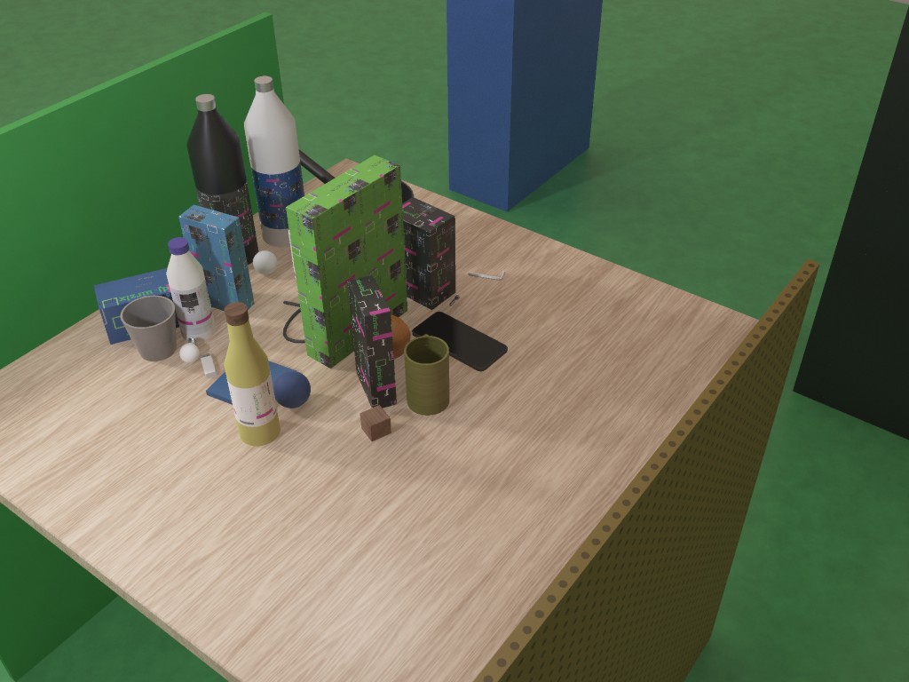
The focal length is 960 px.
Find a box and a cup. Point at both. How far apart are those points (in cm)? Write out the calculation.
Box: pixel (429, 253), depth ≈ 155.9 cm
Cup: pixel (155, 337), depth ≈ 149.9 cm
Gap across the image ≈ 44.7 cm
Depth gap = 155.9 − 149.9 = 6.0 cm
Straight-line distance = √(gap across the image² + depth gap²) = √(44.7² + 6.0²) = 45.1 cm
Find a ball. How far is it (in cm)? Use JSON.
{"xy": [264, 262], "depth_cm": 168.7}
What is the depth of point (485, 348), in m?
1.545
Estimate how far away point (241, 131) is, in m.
2.009
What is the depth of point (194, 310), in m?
1.535
